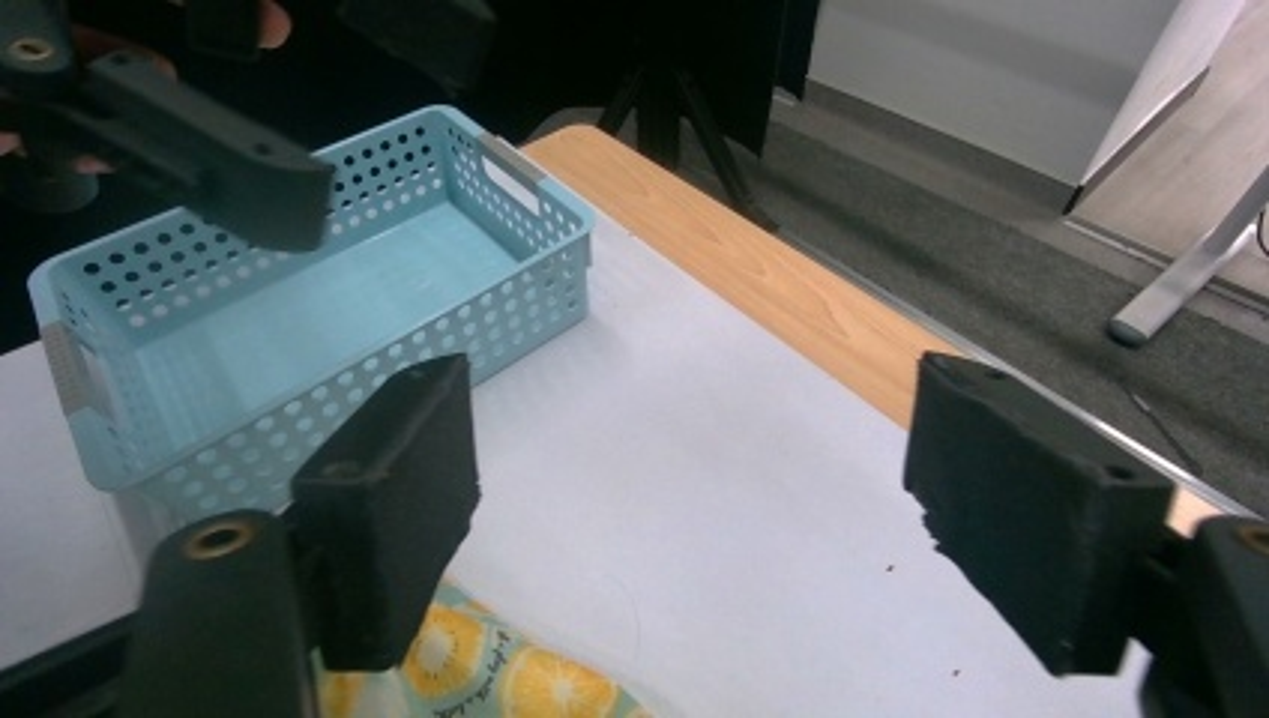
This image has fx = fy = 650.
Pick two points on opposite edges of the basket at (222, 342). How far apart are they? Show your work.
Actual size ~ 29.5 cm
Opposite edges: (70, 420), (590, 212)
Size in pixels = sqrt((590 - 70)**2 + (420 - 212)**2) = 560 px
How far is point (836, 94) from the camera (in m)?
1.745
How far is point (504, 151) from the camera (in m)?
0.464
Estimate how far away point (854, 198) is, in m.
1.545
